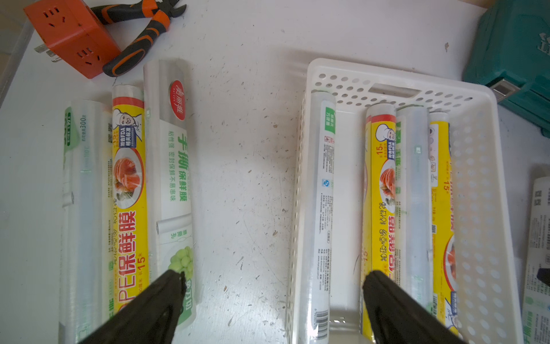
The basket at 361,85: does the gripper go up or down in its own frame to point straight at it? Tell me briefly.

Go up.

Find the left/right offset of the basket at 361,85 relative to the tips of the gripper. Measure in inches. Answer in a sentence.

The sideways correction needed to align the end effector with the basket at 361,85 is 4.6in to the right.

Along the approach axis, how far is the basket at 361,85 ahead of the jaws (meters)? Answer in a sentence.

The basket at 361,85 lies ahead of the gripper tips, along the gripper axis, by 0.213m.

